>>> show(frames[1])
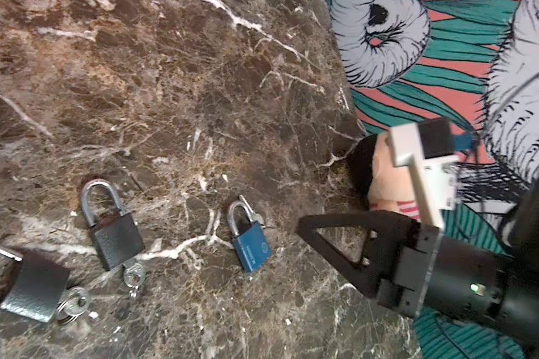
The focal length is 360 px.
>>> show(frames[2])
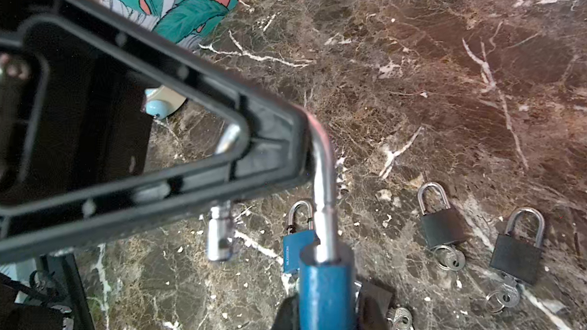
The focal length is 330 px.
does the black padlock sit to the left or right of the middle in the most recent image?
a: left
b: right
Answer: b
